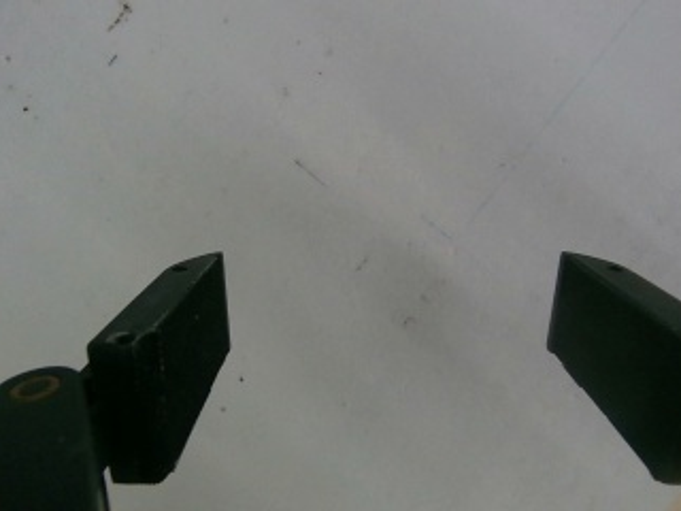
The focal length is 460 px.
Point (554, 490) is at a depth of 17 centimeters.
Point (486, 235) sits 17 centimeters from the camera.
In terms of distance to the camera, between point (660, 314) and point (11, 73) the larger belongs to point (11, 73).
Measured in 3D, the distance from point (486, 235) to point (660, 314) is 10 centimeters.
The actual distance between point (11, 73) and point (313, 324) is close to 16 centimeters.
The camera sees point (205, 209) at a depth of 18 centimeters.
The distance between the lens and point (88, 226) is 18 centimeters.
